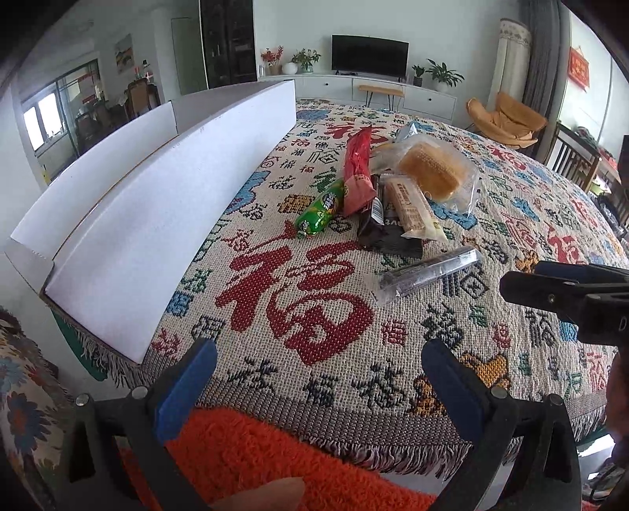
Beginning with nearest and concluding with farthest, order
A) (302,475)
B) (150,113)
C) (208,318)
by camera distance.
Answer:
(302,475), (208,318), (150,113)

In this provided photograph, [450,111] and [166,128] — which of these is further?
[450,111]

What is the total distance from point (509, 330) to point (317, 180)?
0.265 m

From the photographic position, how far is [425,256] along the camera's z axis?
0.680ft

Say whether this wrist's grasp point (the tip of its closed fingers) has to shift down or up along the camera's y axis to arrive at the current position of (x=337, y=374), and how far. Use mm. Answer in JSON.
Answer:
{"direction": "down", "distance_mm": 31}

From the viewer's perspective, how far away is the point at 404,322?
166 mm

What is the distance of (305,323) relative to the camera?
0.166 meters

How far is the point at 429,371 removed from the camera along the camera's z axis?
3.80 inches

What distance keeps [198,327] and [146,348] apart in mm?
49

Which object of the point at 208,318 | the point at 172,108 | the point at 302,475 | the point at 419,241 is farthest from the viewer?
the point at 172,108

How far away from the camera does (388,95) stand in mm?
2077

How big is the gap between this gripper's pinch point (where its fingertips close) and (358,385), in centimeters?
4.6

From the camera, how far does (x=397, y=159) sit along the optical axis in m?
0.246

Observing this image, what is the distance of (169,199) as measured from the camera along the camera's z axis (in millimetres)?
153

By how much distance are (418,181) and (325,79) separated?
9.301ft

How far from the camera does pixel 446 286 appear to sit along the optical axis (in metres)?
0.186

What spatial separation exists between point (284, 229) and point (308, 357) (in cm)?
12.4

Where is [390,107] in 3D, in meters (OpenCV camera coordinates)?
(0.823, -1.838, 2.199)

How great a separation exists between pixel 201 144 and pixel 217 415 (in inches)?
8.12

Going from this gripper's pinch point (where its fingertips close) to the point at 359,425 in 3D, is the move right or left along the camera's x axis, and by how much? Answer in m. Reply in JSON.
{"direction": "right", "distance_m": 0.025}

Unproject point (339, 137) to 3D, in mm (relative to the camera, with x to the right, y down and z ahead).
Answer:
(37, -235, 383)

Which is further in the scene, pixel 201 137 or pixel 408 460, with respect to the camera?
pixel 201 137

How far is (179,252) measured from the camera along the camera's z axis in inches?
7.08

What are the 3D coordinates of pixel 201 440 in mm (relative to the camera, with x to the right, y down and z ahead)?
(-60, 88, 91)

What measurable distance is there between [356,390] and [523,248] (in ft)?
0.845

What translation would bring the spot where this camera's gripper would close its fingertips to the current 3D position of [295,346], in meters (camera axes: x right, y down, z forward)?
(-0.015, 0.016, 0.025)

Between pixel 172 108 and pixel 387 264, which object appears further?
pixel 172 108
